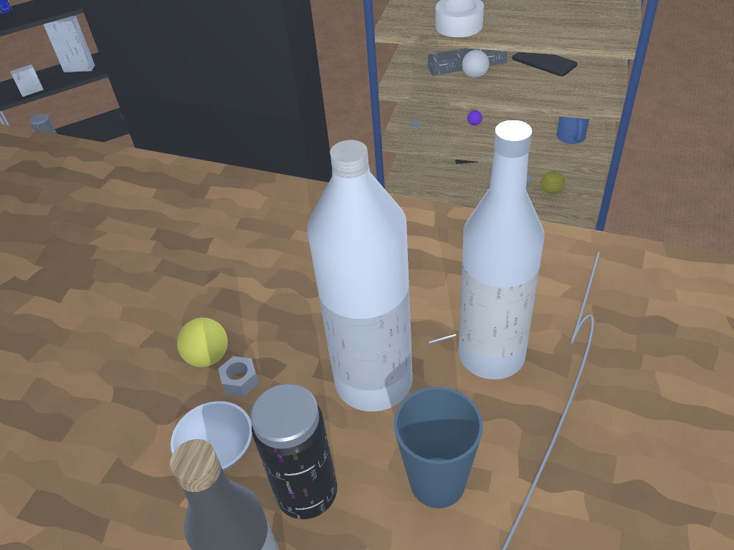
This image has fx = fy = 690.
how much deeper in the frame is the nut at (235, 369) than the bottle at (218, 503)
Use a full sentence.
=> The extra depth of the nut at (235, 369) over the bottle at (218, 503) is 306 mm.
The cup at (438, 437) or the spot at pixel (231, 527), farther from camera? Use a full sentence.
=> In terms of distance to the camera, between the cup at (438, 437) and the spot at pixel (231, 527) the larger belongs to the cup at (438, 437).
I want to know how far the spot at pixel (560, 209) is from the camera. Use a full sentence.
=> The spot at pixel (560, 209) has a depth from the camera of 1829 mm.
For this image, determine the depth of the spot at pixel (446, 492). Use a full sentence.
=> The camera sees the spot at pixel (446, 492) at a depth of 629 mm.
